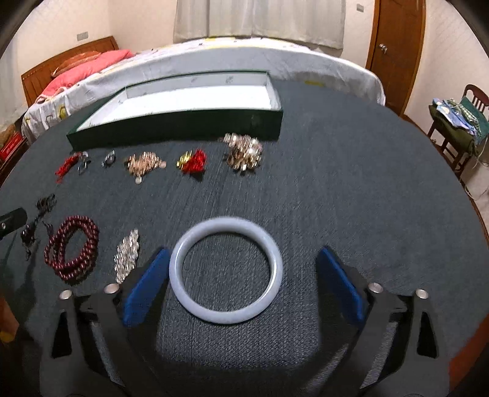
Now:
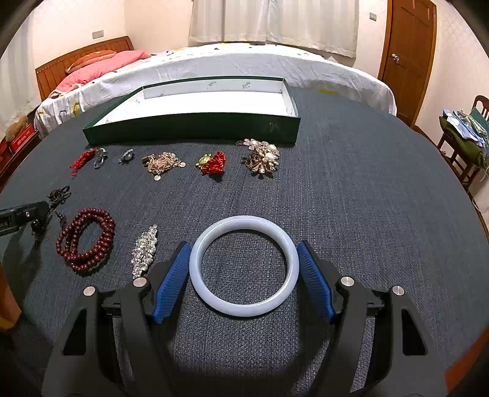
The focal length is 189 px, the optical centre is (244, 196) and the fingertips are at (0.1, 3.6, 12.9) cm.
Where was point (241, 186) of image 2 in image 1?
[222, 185]
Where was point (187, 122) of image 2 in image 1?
[168, 121]
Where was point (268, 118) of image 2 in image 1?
[250, 113]
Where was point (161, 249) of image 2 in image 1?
[143, 254]
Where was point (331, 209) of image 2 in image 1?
[317, 205]
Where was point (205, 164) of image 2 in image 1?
[185, 164]
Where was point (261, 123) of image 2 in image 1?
[243, 118]
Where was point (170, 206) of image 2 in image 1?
[151, 209]
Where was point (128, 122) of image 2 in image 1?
[110, 125]
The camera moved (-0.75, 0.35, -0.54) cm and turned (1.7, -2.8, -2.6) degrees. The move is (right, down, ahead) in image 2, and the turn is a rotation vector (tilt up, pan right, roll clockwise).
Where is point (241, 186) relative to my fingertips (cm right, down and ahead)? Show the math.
Match in image 1: (222, 185)
Lens distortion: small
Without the rotation = (222, 185) rotated by (-1.7, 2.8, 2.6) degrees = (232, 190)
Shift in x = 232 − 241 = -9 px, too small to triangulate
Depth by eye ≈ 16.4 cm
Right of the camera = (x − centre x) × depth / focal length = (241 − 244) × 16.4 / 189 = -0.3 cm
Down from the camera = (y − centre y) × depth / focal length = (186 − 196) × 16.4 / 189 = -0.9 cm
From the fingertips = (right, down, depth) − fingertips = (-0.3, -0.9, 16.4) − (0.1, 3.6, 12.9) = (-0.4, -4.5, 3.5) cm
Between the fingers? no
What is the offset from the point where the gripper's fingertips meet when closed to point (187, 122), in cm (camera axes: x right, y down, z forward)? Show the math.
Match in image 1: (168, 121)
Lens distortion: too large to triangulate
Depth by eye ≈ 19.9 cm
Right of the camera ≈ -6.6 cm
Down from the camera ≈ -8.6 cm
From the fingertips = (right, down, depth) − fingertips = (-6.6, -8.6, 19.9) − (0.1, 3.6, 12.9) = (-6.7, -12.2, 7.0) cm
Between the fingers? no
